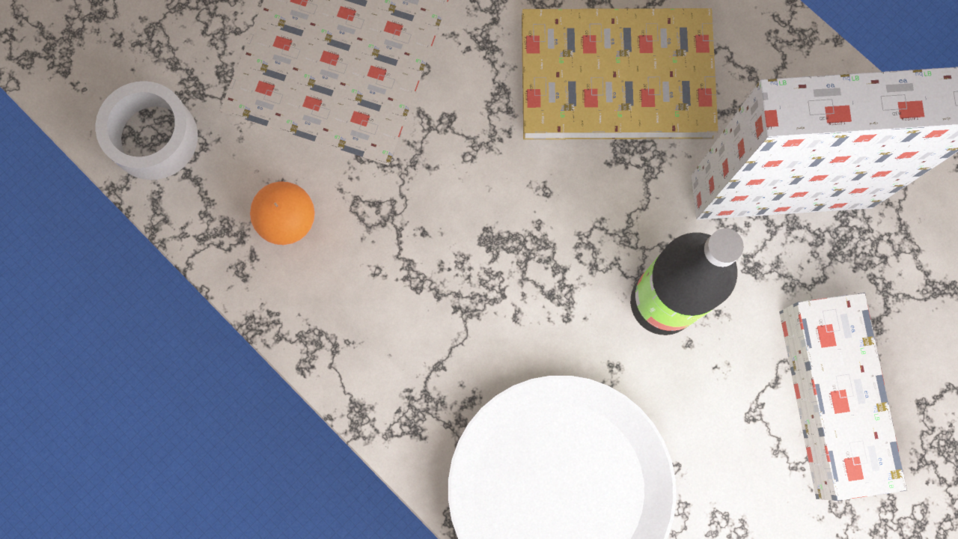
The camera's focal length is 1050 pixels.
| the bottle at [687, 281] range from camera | 0.964 m. |
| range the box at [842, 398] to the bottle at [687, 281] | 0.259 m. |
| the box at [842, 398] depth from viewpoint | 1.093 m. |
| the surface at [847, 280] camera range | 1.188 m. |
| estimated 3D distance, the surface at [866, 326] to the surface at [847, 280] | 0.094 m. |
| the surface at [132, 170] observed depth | 1.173 m. |
